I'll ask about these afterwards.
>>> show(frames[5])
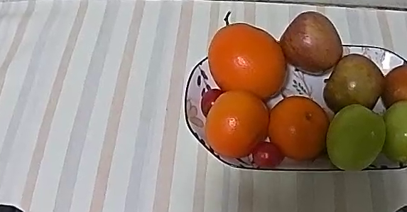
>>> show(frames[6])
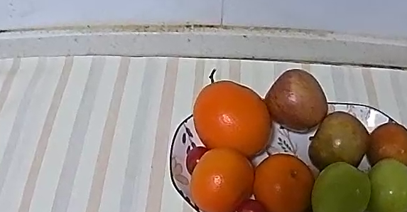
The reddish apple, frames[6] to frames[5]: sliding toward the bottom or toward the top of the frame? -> Toward the top.
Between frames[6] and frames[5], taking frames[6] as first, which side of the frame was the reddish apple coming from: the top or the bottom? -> The bottom.
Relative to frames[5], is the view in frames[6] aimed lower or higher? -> Higher.
